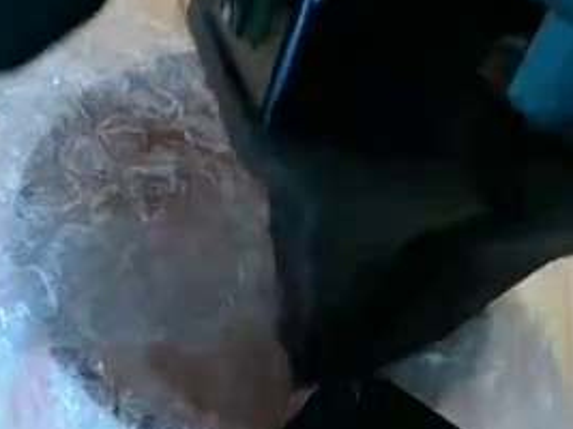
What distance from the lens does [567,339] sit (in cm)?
26.3

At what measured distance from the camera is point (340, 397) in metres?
0.095

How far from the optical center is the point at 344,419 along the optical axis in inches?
3.40

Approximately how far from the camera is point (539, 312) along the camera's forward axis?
0.267 m

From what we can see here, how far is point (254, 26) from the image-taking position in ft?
0.276
